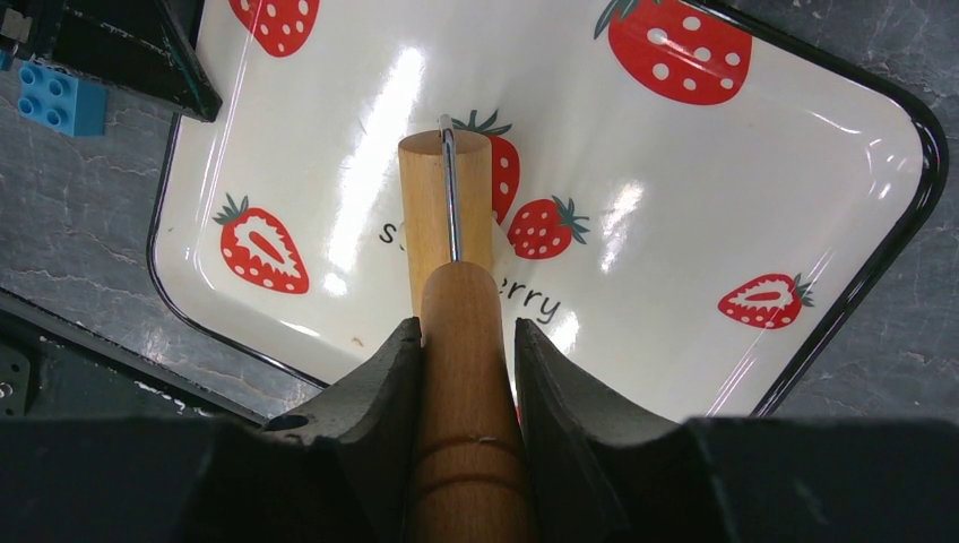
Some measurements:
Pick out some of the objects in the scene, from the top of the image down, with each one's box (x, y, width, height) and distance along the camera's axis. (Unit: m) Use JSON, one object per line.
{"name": "white strawberry tray", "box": [152, 0, 795, 420], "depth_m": 0.245}
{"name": "wooden cylinder", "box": [399, 130, 93, 187], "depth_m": 0.201}
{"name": "wooden cylinder", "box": [407, 262, 131, 280], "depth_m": 0.097}

